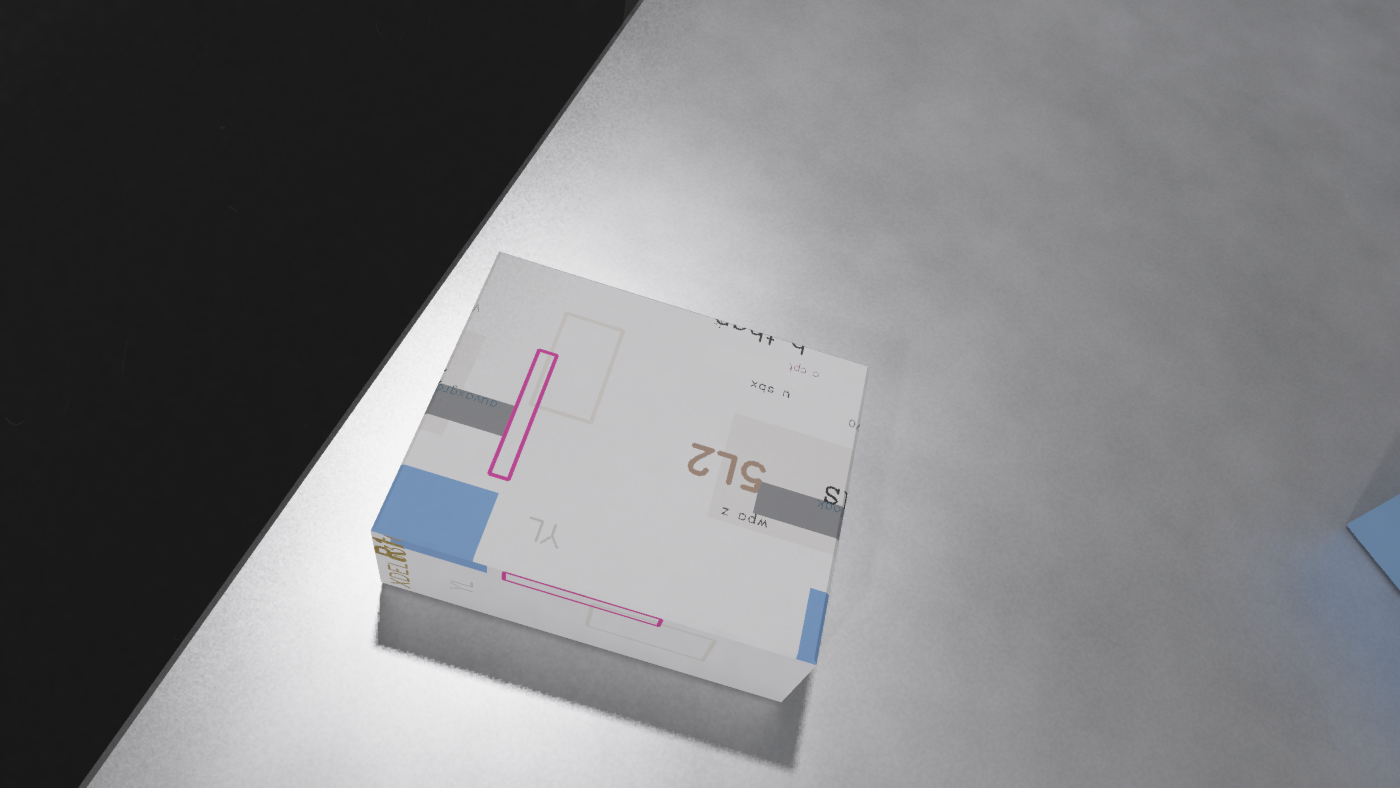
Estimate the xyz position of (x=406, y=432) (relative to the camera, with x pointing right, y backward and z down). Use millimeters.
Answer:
(-63, -223, 8)

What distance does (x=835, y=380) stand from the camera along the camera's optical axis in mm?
218

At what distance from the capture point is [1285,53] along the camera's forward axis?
1.171 feet

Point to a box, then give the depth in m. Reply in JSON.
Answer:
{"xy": [630, 479], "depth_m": 0.197}

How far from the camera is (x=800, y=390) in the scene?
0.215 meters

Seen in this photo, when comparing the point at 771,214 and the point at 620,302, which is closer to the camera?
the point at 620,302

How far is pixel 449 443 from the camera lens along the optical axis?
194mm

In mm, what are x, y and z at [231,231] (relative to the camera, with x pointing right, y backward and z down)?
(-160, -355, -56)

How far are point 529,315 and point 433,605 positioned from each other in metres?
0.061

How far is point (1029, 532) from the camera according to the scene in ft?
0.783

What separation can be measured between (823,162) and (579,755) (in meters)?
0.171

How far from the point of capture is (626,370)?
0.209 metres

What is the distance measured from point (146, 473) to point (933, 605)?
0.940 feet

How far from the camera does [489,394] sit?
20.1cm

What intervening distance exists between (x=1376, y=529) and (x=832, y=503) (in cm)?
14.5

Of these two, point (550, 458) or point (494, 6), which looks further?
point (494, 6)

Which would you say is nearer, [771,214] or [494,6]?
[771,214]

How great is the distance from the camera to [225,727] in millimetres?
187
